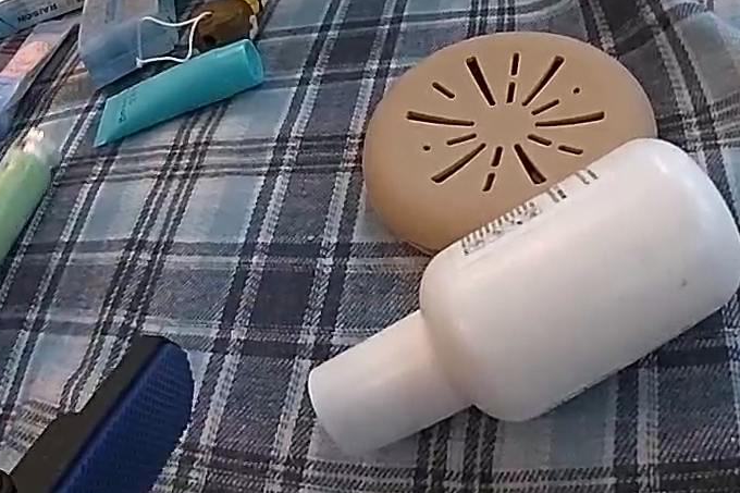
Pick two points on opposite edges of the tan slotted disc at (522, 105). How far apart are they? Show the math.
Real size ~ 7.9 cm
Edges: (364, 189), (613, 58)
Size in the image = sqrt((613 - 364)**2 + (189 - 58)**2) = 281 px
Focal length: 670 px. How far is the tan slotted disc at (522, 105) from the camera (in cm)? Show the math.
Depth = focal length * real size / size in the image = 670 * 7.9 / 281 = 18.8 cm
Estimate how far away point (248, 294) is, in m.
0.174
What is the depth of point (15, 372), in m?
0.163
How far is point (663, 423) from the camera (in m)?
0.129
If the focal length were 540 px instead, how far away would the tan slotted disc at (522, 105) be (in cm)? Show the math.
Depth = focal length * real size / size in the image = 540 * 7.9 / 281 = 15.2 cm
